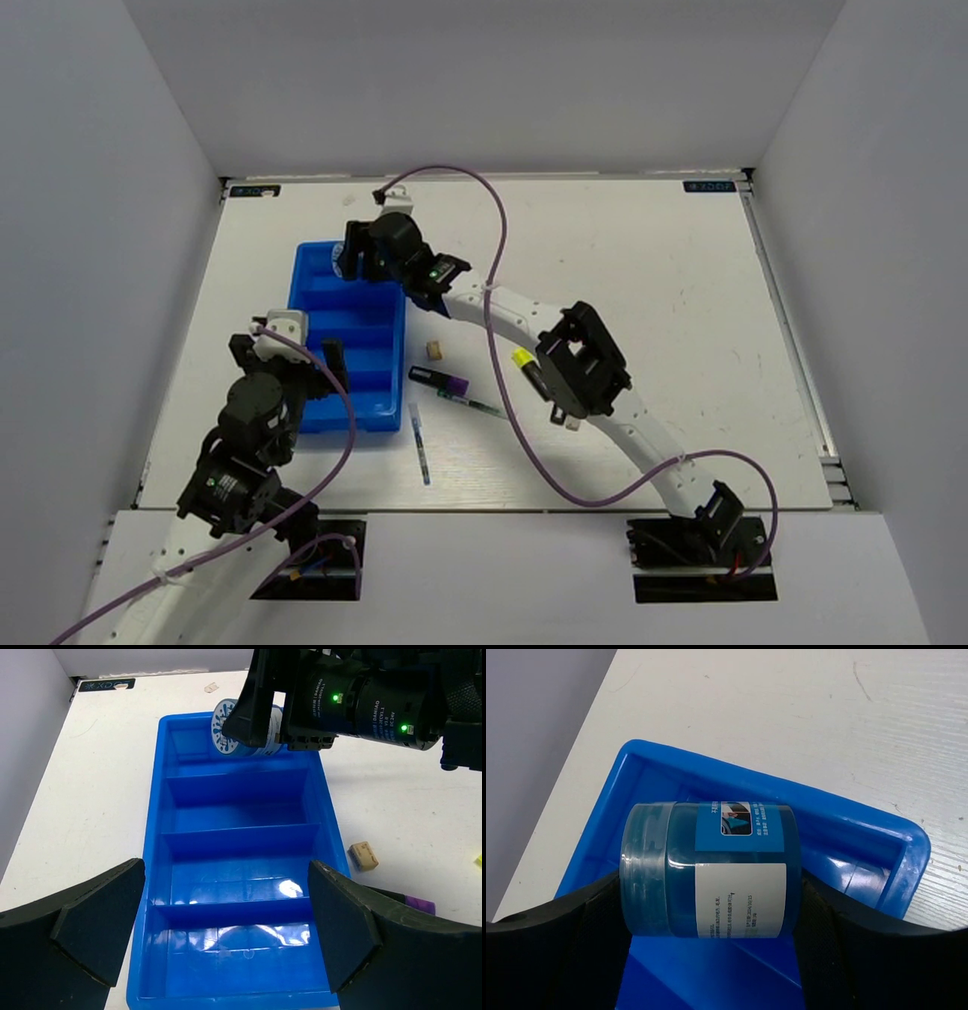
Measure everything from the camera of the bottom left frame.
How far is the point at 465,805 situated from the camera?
0.406 metres

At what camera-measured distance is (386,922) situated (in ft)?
0.236

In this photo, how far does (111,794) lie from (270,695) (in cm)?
29.3

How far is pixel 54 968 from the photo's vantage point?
0.256 ft

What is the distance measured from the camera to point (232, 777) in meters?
0.379

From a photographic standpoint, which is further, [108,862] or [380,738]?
[108,862]

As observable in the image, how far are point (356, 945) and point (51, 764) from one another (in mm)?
537

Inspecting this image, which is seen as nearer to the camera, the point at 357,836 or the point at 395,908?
the point at 395,908

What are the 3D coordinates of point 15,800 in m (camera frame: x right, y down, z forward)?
(-0.335, -0.049, 0.445)

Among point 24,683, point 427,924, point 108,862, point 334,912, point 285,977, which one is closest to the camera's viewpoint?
point 427,924

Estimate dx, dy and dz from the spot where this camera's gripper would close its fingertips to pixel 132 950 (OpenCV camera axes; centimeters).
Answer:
(-8.2, 8.3, 10.0)

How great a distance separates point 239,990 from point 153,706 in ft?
1.604

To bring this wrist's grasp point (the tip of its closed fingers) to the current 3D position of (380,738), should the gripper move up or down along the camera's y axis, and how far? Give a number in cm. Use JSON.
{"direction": "up", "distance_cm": 8.8}

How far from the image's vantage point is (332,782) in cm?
43.5

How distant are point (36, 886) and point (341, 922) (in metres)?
0.400

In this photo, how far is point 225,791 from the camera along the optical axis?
15.79 inches

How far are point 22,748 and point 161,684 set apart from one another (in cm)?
27.2

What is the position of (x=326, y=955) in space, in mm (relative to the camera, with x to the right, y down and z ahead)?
(37, 50, 119)

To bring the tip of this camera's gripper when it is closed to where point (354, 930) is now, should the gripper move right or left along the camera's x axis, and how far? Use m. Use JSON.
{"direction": "right", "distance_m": 0.042}

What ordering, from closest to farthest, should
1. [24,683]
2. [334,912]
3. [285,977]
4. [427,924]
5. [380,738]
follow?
[427,924] < [334,912] < [380,738] < [285,977] < [24,683]

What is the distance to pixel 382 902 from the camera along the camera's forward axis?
90mm

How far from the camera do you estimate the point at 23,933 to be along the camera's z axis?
0.067 meters

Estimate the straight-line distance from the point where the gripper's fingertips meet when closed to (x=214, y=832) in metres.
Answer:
0.187

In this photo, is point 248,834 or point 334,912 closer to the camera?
point 334,912

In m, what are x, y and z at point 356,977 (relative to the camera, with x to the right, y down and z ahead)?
(0.037, 0.044, 0.090)

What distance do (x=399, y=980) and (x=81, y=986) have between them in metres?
0.090

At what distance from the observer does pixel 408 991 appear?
65 millimetres
